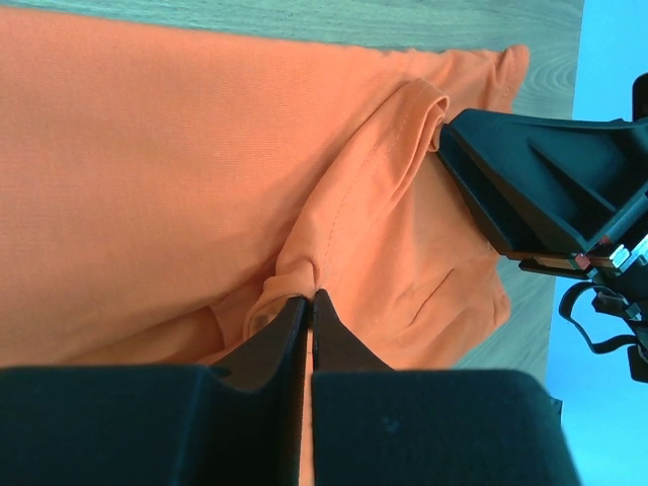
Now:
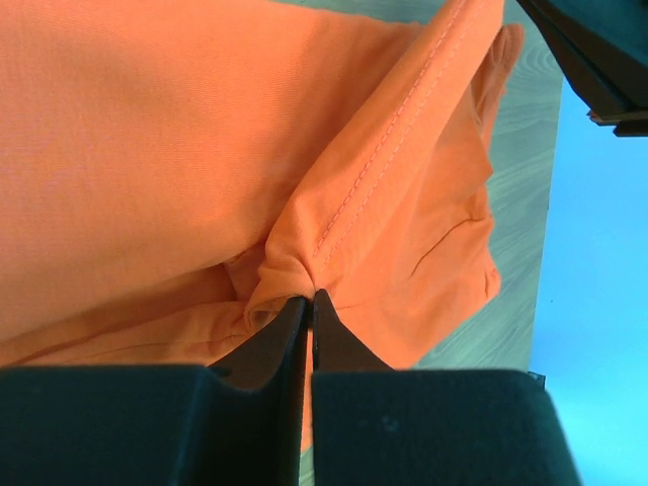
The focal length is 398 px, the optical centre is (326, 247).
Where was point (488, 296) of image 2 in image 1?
[497, 322]
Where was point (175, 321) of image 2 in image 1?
hidden
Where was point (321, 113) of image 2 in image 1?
[313, 147]
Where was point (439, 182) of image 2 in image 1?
[441, 210]
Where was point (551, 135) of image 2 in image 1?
hidden
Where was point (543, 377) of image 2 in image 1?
[560, 402]
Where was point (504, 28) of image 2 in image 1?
[508, 50]
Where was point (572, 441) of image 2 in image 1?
[593, 471]
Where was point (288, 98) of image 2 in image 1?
[276, 134]
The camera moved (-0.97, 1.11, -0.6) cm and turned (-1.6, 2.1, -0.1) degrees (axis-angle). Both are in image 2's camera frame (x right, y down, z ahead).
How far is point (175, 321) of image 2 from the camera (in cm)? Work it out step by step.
In image 1: hidden, so can't triangulate
Depth ≈ 14.0 cm
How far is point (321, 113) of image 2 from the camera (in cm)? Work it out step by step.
In image 1: (313, 147)
Lens distortion: small
Corrected for the turn = (313, 147) rotated by (1.6, -2.1, 0.1) degrees = (298, 135)
Parallax in x = 298 − 321 = -23 px
Pixels from centre = 298 − 326 = -28 px
Depth = (focal length × move right − pixels from centre × move ahead) ÷ parallax = (398 × (-0.97) − (-28) × (-0.6)) ÷ (-23) = (-386.06 − 16.8) ÷ (-23) = -402.86 ÷ (-23) = 17.5 cm
